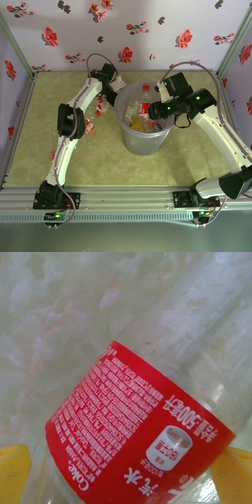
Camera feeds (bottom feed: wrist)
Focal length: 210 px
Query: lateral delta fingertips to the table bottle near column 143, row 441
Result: Right: 0.8 centimeters
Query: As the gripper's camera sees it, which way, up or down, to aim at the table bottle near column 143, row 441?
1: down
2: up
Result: 2: up
